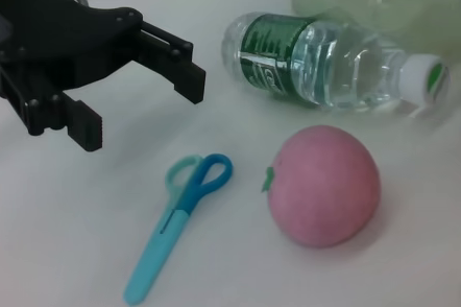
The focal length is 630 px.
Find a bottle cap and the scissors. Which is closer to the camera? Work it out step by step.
Bottle cap: at (426, 76), depth ≈ 37.8 cm
Scissors: at (184, 196), depth ≈ 43.0 cm
Comparison: 37.8 < 43.0
Answer: bottle cap
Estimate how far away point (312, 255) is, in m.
0.357
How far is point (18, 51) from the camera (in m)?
0.361
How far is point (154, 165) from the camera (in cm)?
48.5
